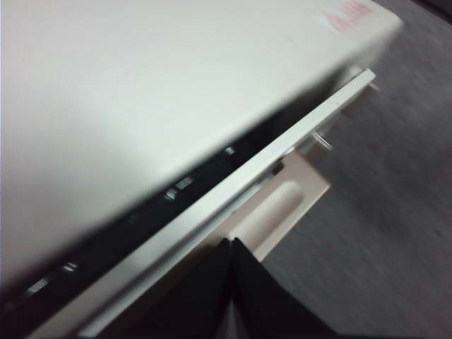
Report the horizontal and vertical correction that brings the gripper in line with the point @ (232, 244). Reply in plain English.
Aligning the claw with the point @ (232, 244) in the tool frame takes 0.1 centimetres left and 0.7 centimetres up.
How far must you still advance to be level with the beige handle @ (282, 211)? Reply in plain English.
The forward distance from the fingertips along the gripper's pointing direction to the beige handle @ (282, 211) is 1.8 centimetres.
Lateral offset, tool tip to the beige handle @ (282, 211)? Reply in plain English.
The TCP must translate sideways to align with the beige handle @ (282, 211), by 2.1 centimetres right.
